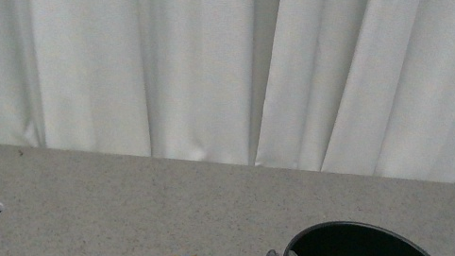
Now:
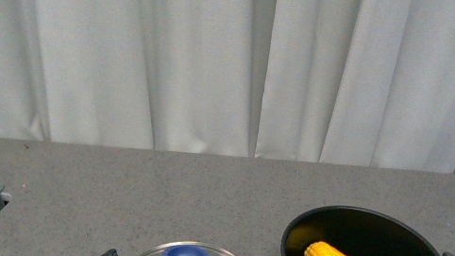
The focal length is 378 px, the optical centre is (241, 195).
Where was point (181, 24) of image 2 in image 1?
[180, 28]
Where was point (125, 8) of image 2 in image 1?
[122, 13]
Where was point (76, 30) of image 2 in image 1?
[72, 34]
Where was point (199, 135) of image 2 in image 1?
[198, 142]
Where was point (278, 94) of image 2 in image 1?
[280, 102]
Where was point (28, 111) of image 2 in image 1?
[23, 117]
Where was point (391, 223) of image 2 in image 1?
[397, 240]
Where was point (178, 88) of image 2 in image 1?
[177, 94]
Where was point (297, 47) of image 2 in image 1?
[300, 54]
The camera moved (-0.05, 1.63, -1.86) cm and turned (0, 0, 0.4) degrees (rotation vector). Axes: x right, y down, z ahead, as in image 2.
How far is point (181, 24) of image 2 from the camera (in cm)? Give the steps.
In image 1: (180, 28)
Lens distortion: small
With the camera's turn undone = (180, 28) rotated by (0, 0, -0.4) degrees = (179, 28)
Shift in y = 28 - 24 = 4 px, too small to triangulate
Depth ≈ 60.6 cm
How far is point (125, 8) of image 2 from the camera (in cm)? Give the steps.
In image 1: (122, 13)
Lens distortion: small
With the camera's turn undone = (122, 13) rotated by (0, 0, -0.4) degrees = (121, 14)
Shift in y = 14 - 8 = 6 px, too small to triangulate
Depth ≈ 59.2 cm
